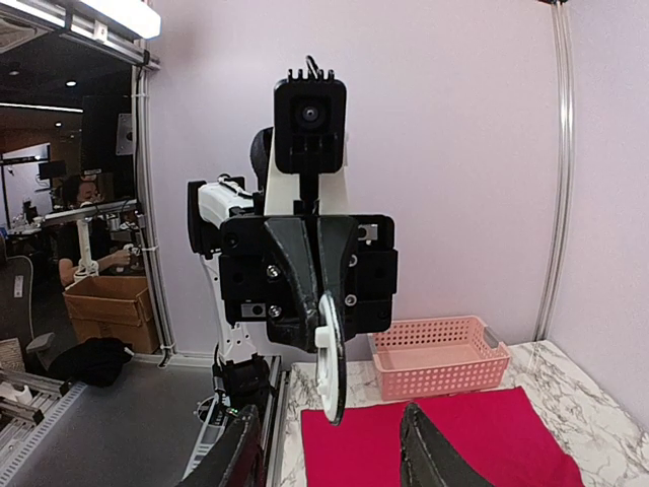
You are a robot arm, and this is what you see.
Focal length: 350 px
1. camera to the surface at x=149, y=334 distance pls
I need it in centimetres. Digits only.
80
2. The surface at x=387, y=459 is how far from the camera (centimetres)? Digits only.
49
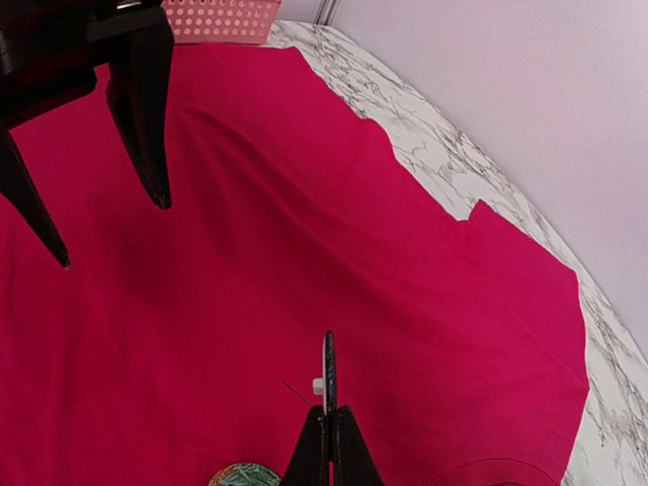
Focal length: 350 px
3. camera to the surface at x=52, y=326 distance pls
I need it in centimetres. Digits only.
16
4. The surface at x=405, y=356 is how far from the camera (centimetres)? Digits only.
23
